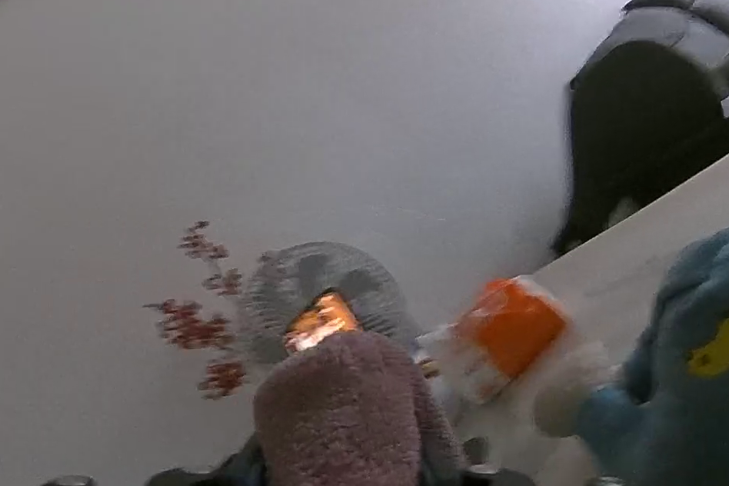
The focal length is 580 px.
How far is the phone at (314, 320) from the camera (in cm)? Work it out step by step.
Real span ≈ 6.2 cm
Endpoints: (287, 330), (350, 307)
Span in the image = √((350 - 287)² + (330 - 307)²) = 67 px
Distance = focal length × real span / span in the image = 580 × 6.2 / 67 = 53.7 cm
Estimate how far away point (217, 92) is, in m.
1.09
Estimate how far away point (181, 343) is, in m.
0.93
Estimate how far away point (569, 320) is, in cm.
55.0
